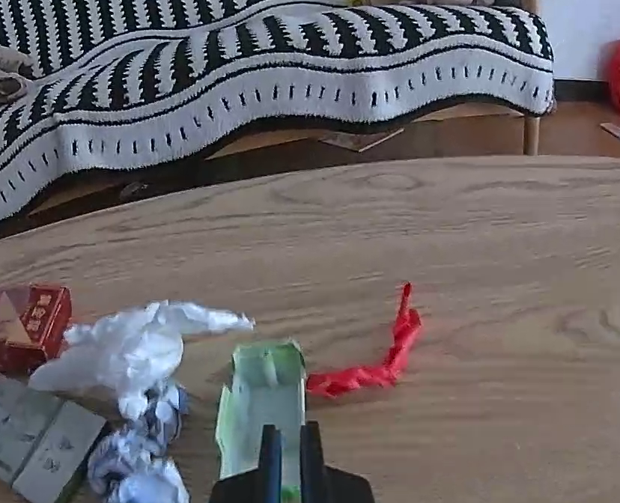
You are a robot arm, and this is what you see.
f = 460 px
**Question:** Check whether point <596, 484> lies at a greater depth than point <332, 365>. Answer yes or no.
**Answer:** no

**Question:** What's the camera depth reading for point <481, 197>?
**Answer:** 33.0 centimetres

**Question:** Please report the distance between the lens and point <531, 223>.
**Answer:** 30.0 centimetres

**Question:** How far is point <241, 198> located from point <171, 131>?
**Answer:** 54.2 centimetres

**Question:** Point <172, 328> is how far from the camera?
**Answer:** 17.2 centimetres

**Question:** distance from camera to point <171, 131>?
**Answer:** 83.2 centimetres

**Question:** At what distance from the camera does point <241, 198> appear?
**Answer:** 36.8 centimetres

